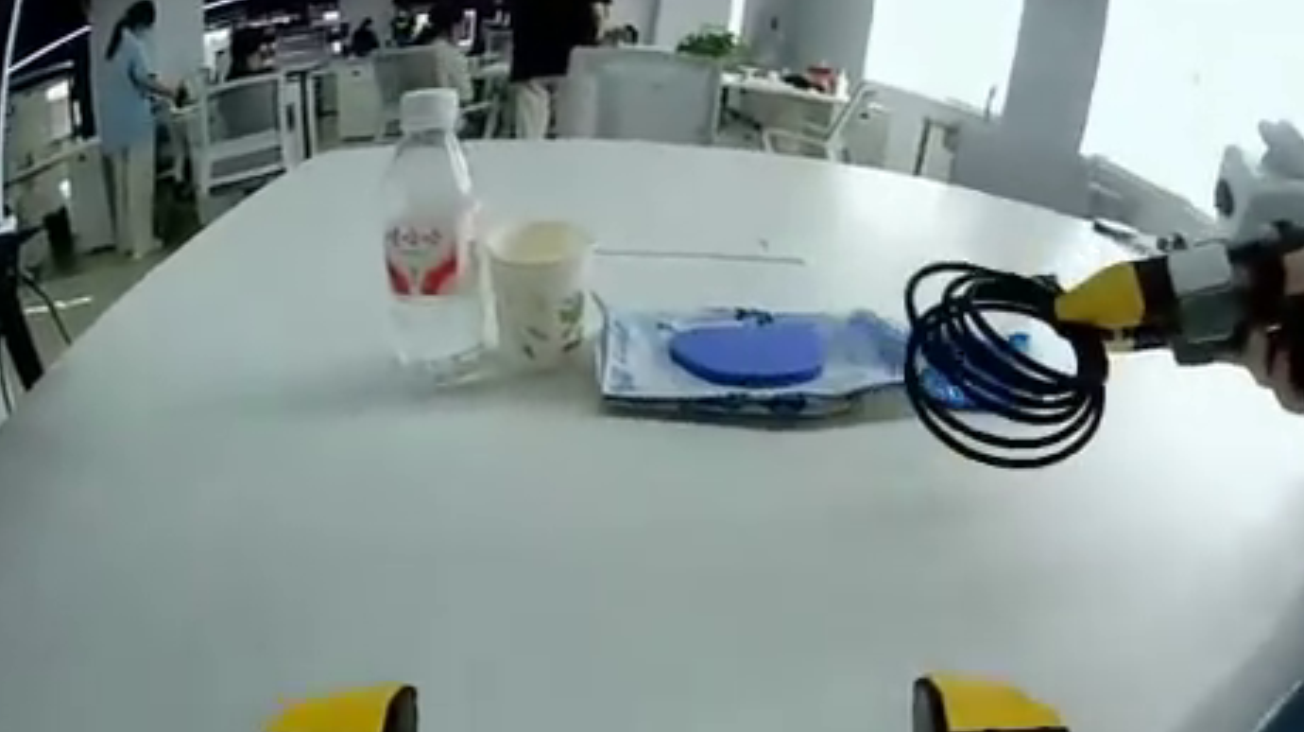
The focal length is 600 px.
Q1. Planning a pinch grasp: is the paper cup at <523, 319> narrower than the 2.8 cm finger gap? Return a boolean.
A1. false

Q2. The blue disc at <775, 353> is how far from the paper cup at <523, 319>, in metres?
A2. 0.163 m

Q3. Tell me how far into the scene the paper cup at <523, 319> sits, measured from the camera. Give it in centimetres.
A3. 34.4 cm

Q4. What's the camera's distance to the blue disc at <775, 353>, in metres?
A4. 0.389 m

